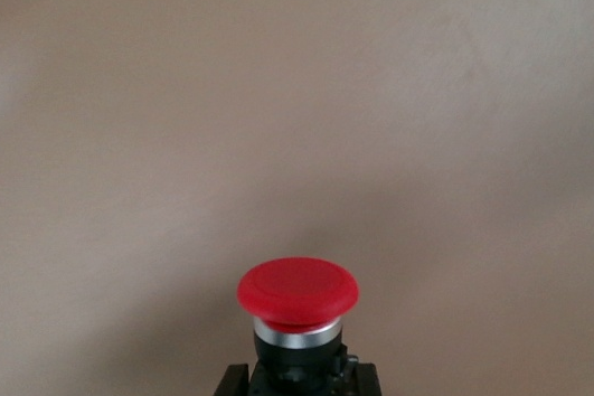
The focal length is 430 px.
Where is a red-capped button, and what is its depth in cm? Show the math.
Position in the image: (298, 294)
Edge pixels: (237, 295), (357, 295)
Span in pixels = 357 - 237 = 120 px
Actual span ≈ 3.8 cm
Depth = focal length · actual span / span in pixels = 430 · 3.8 / 120 = 13.6 cm
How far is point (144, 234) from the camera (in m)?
0.408
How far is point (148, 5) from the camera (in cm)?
36.4
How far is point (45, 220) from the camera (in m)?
0.418
